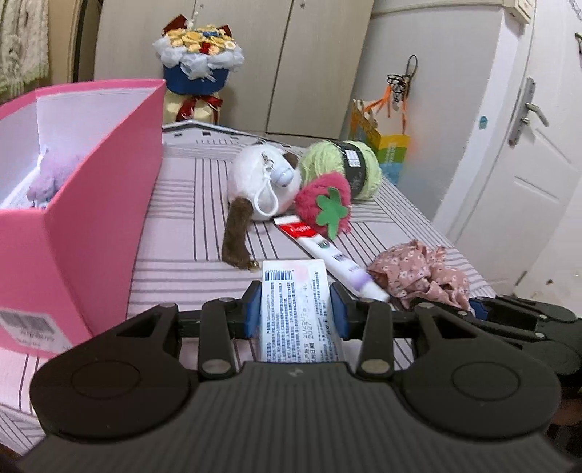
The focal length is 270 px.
Input: what is distance of the spot at (110, 158) to the camera
Answer in metres.
Output: Maybe 0.117 meters.
Input: Range to the white tissue pack at (294, 305)? Answer in metres.
Output: The depth is 0.132 meters.
Input: From the camera, how far is the spot at (237, 67)? Answer in metres.
Output: 0.689 meters.
Input: distance camera the striped bed at (204, 233)
Answer in metres.
Output: Depth: 0.241 meters.
